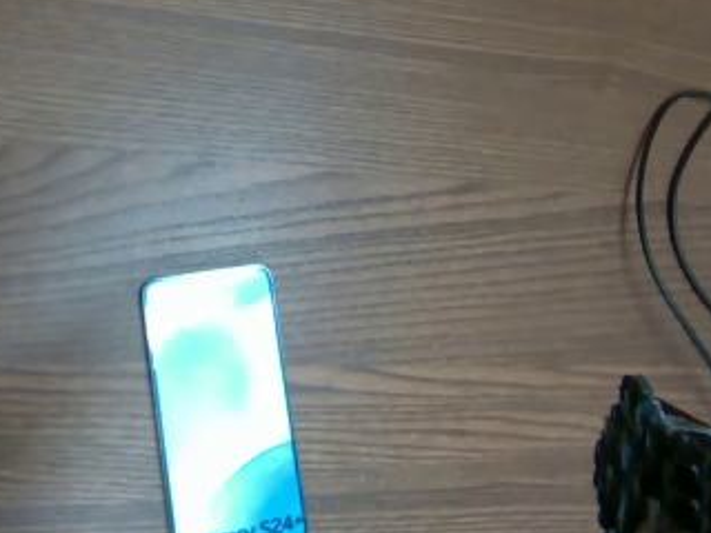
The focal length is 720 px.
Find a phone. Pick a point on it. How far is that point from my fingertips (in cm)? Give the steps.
Where the fingertips would meet: pixel (263, 428), depth ≈ 9.5 cm
Phone: pixel (212, 307), depth ≈ 41.2 cm
Forward = object depth - fingertip depth = 41.2 - 9.5 = 31.7 cm
Right of the fingertips ≈ -3.2 cm
Down from the fingertips ≈ 4.3 cm
Straight-line distance = √(forward² + right² + down²) = √(31.7² + (-3.2)² + 4.3²) = 32.1 cm
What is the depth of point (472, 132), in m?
0.50
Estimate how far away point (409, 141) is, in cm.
48.1
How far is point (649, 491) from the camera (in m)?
0.09
